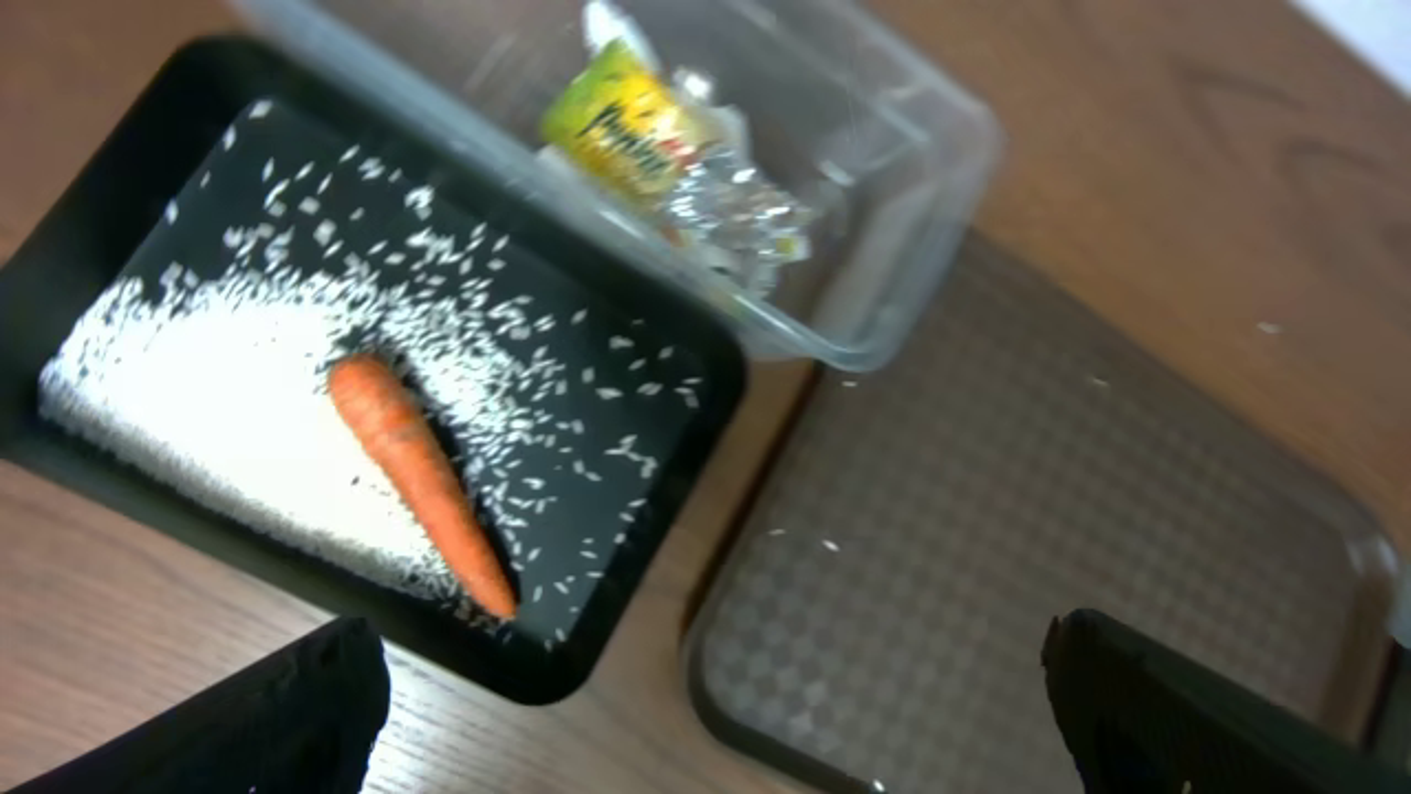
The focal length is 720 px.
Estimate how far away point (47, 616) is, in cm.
29.8
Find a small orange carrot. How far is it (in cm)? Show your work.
Pixel: (380, 411)
Endpoints: (342, 359), (515, 602)
Apparent size = √((515 - 342)² + (602 - 359)²) = 298 px
Real size ≈ 13.0 cm
Distance = focal length × real size / apparent size = 720 × 13.0 / 298 = 31.4 cm
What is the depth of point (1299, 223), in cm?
47.0
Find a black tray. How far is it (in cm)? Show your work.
Pixel: (91, 241)
Endpoints: (53, 207), (659, 541)
Apparent size = √((659 - 53)² + (541 - 207)²) = 692 px
Real size ≈ 28.4 cm
Distance = focal length × real size / apparent size = 720 × 28.4 / 692 = 29.5 cm
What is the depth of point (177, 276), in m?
0.31
